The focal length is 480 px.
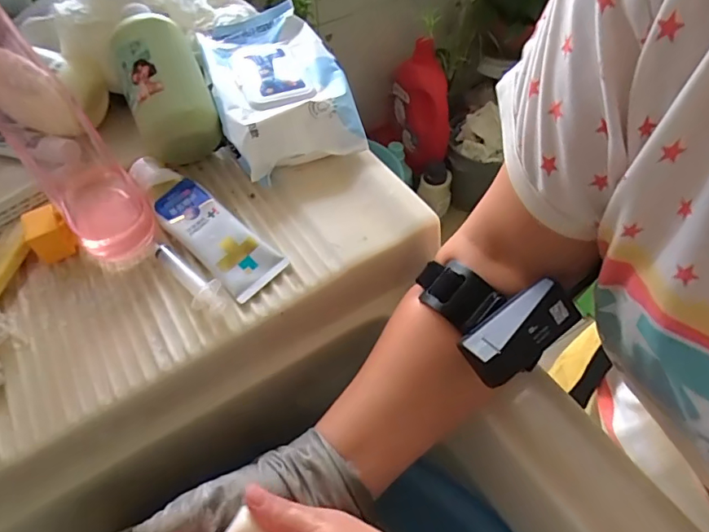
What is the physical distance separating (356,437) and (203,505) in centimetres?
10.3

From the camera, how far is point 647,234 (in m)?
0.239

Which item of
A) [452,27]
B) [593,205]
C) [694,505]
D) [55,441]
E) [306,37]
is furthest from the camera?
[452,27]

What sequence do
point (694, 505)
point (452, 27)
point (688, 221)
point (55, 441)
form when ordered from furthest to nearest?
point (452, 27) → point (694, 505) → point (55, 441) → point (688, 221)

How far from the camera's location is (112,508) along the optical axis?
0.360m

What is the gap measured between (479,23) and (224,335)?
1.589m

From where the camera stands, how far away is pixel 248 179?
1.363ft

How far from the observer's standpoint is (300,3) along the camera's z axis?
1.006m

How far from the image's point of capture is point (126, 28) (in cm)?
41.2

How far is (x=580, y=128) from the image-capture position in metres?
0.244

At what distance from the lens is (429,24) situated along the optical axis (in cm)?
127.5

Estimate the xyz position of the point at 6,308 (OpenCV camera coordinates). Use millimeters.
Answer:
(-268, 33, 365)

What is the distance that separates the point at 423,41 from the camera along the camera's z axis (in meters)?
1.421

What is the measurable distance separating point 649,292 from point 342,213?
22.6cm

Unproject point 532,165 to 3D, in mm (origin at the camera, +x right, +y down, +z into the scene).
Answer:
(98, -55, 270)

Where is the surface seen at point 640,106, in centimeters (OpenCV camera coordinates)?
(12.6, -7.1, 21.8)

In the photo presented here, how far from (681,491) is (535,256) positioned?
221mm

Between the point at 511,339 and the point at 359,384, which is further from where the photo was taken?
the point at 359,384

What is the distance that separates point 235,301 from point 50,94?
0.239 meters

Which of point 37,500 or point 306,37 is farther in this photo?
point 306,37

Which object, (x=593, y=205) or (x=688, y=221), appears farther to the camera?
(x=593, y=205)

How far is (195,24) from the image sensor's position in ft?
1.651

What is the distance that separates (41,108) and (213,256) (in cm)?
21.2
